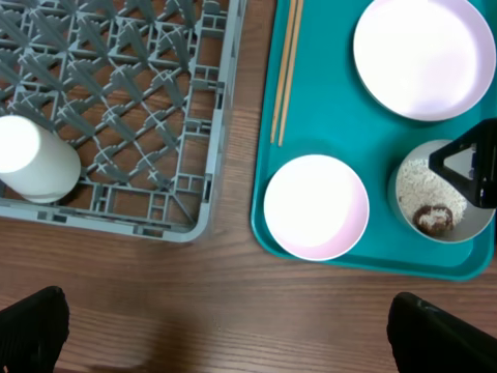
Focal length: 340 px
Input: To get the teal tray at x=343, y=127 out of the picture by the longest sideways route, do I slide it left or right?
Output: Left
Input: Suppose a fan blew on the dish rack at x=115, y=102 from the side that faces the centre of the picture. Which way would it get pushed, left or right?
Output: Left
